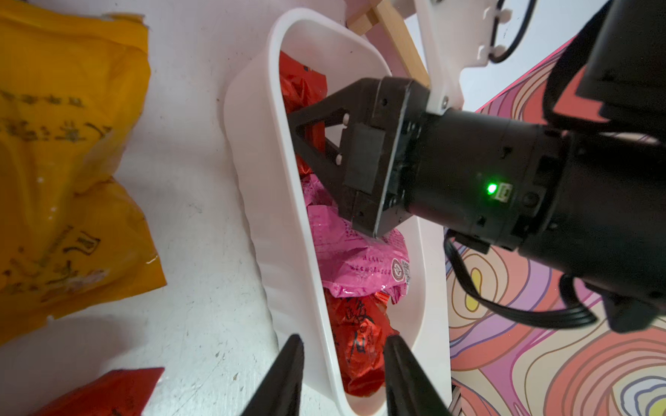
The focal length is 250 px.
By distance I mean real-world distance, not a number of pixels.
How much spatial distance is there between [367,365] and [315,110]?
5.62 inches

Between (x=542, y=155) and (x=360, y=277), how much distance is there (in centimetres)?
11.0

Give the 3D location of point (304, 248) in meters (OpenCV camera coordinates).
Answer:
(-0.014, 0.019, 0.127)

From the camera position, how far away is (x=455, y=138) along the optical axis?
0.118 m

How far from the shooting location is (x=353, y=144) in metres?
0.122

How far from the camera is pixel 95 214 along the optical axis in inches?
3.52

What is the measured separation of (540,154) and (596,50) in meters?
0.036

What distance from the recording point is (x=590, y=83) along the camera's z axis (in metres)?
0.089

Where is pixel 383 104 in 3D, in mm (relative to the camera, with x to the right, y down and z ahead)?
(23, -43, 111)

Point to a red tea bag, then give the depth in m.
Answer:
(360,336), 0.156 m

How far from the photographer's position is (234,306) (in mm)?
163

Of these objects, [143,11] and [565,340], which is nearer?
[143,11]

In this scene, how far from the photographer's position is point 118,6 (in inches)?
5.02

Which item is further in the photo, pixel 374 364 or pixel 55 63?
pixel 374 364

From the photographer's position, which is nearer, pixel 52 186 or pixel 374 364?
pixel 52 186

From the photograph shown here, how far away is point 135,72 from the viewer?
8.5cm

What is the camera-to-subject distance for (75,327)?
0.358 ft

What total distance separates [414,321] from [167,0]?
290 mm
